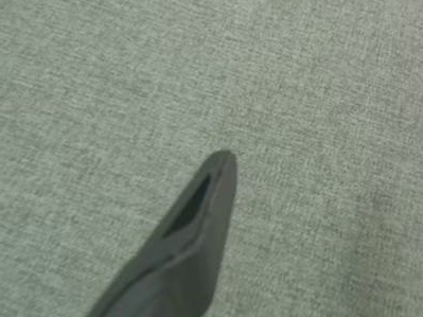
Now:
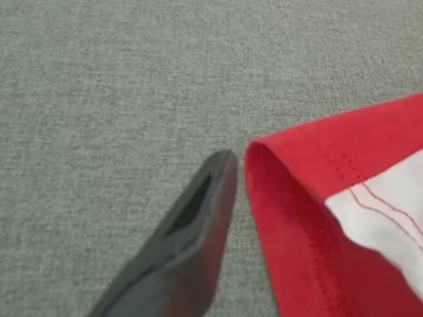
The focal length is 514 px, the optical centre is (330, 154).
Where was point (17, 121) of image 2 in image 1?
out of view
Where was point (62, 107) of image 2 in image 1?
out of view
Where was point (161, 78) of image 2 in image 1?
out of view
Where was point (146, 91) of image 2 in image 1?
out of view
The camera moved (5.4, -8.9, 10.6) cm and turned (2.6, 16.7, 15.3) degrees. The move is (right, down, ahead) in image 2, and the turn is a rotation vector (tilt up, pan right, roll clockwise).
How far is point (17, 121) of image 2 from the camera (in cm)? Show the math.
In image 1: out of view, so can't triangulate
Depth by eye ≈ 14.3 cm
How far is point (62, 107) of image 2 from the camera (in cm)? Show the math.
In image 1: out of view, so can't triangulate
Depth by eye ≈ 15.1 cm
